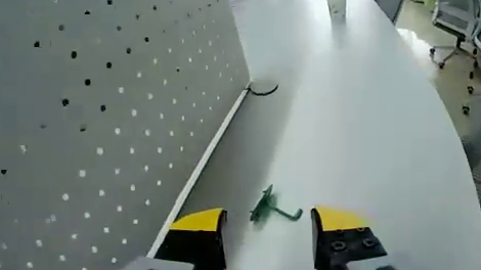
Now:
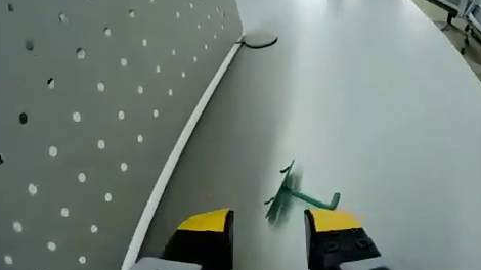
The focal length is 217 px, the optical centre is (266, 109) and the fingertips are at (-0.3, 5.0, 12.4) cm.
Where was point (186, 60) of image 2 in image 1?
[197, 106]
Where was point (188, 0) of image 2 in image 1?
[196, 45]
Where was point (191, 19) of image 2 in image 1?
[200, 64]
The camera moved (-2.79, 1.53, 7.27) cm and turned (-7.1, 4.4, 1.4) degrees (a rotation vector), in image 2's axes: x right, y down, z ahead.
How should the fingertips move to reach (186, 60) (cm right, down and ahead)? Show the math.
Same point in image 1: (197, 106)
Lens distortion: too large to triangulate
Depth: about 19.6 cm
Right of the camera: about -7.7 cm
Down from the camera: about -4.6 cm
Offset = (right, down, depth) - fingertips = (-7.7, -4.6, 19.6) - (-0.3, 5.0, 12.4) = (-7.4, -9.6, 7.2) cm
Would the fingertips close on that exact spot? no
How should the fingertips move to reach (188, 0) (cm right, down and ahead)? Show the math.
Same point in image 1: (196, 45)
Lens distortion: too large to triangulate
Depth: about 18.6 cm
Right of the camera: about -7.7 cm
Down from the camera: about -10.8 cm
Offset = (right, down, depth) - fingertips = (-7.7, -10.8, 18.6) - (-0.3, 5.0, 12.4) = (-7.4, -15.8, 6.2) cm
Would the fingertips close on that exact spot? no
